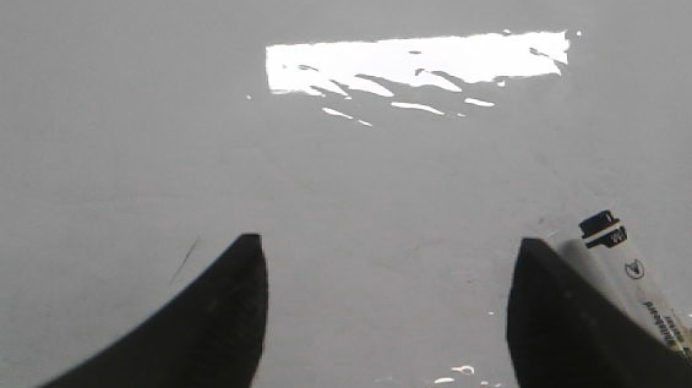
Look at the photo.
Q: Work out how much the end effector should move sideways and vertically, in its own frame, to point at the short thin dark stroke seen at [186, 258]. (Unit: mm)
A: left 70 mm, down 52 mm
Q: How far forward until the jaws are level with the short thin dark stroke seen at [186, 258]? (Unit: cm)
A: 8.3 cm
